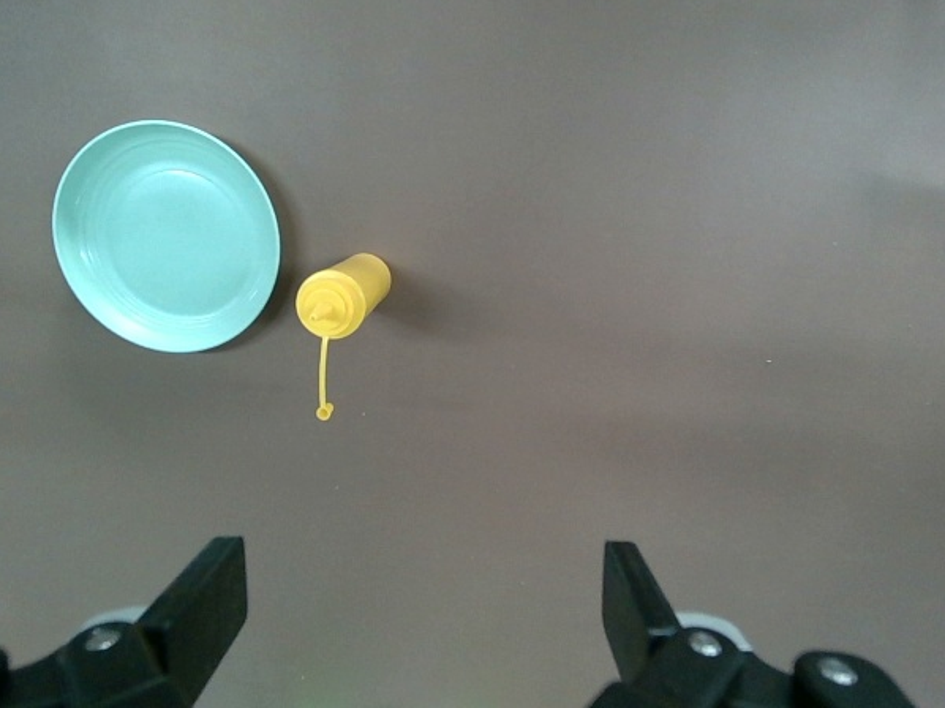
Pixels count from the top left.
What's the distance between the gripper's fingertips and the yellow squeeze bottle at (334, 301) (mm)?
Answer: 265
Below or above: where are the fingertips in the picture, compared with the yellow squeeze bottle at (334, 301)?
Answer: below
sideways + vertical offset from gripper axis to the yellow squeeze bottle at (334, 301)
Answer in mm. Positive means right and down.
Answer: (-77, -51)
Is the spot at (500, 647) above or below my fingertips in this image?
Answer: below
